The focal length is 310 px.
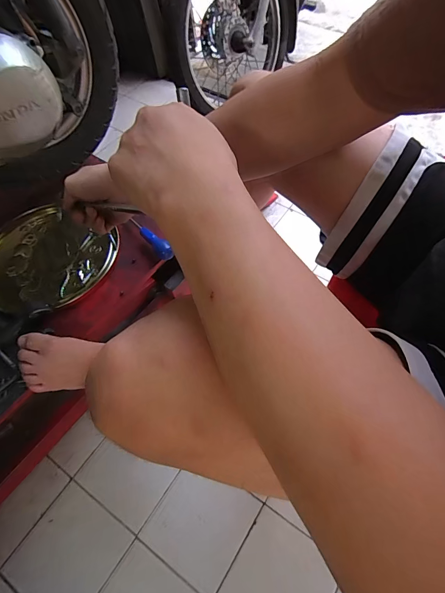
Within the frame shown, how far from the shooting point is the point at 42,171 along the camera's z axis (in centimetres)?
68.3

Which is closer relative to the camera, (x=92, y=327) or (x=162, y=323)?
(x=162, y=323)

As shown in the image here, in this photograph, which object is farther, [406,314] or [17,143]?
[17,143]

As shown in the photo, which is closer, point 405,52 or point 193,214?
point 193,214

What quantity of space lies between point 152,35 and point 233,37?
1.399 ft

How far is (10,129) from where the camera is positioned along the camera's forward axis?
46.5cm

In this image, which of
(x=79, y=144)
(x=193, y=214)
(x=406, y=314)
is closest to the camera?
(x=193, y=214)

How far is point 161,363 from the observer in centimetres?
16.2

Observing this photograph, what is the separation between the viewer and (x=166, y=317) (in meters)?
0.18

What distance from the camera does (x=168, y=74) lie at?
5.119 feet

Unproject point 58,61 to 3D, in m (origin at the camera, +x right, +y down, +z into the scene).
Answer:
(-0.262, -0.383, 0.555)

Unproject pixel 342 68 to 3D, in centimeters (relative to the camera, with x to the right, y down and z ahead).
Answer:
(10.2, -19.1, 25.8)

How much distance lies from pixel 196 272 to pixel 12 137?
468mm

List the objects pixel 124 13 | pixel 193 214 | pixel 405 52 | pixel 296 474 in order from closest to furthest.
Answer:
pixel 296 474 → pixel 193 214 → pixel 405 52 → pixel 124 13

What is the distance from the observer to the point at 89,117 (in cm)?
68.2

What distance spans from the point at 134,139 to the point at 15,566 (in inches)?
35.70

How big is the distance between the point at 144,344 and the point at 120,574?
763 millimetres

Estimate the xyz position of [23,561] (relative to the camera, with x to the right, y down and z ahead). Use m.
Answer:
(-0.414, 0.562, 0.705)

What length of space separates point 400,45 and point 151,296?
825mm

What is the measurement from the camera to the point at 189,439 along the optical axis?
0.16m

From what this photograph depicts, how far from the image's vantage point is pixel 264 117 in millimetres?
312

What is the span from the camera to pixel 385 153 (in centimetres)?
33.7

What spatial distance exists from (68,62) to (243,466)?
26.55 inches
